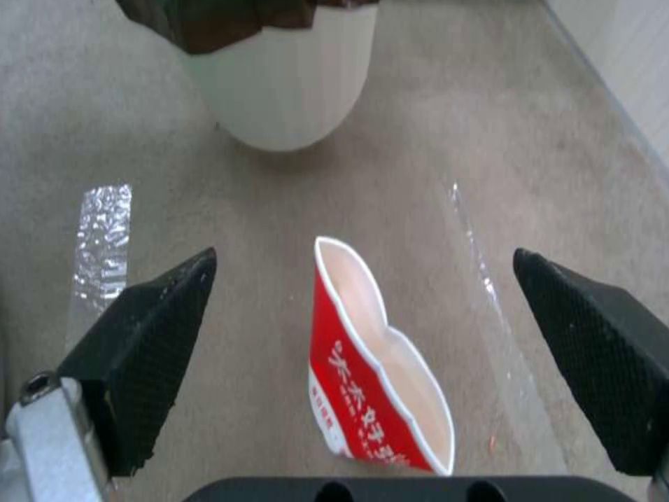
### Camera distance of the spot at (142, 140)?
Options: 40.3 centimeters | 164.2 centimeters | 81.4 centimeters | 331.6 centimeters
40.3 centimeters

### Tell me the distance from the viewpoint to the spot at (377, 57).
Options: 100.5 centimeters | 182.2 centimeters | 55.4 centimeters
55.4 centimeters

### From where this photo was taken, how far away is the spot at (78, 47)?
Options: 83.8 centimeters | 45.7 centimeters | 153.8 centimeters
45.7 centimeters

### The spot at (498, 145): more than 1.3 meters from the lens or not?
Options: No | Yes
No

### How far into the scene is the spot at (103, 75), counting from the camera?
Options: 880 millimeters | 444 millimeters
444 millimeters

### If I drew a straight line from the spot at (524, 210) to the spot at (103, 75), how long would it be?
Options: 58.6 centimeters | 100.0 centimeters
58.6 centimeters

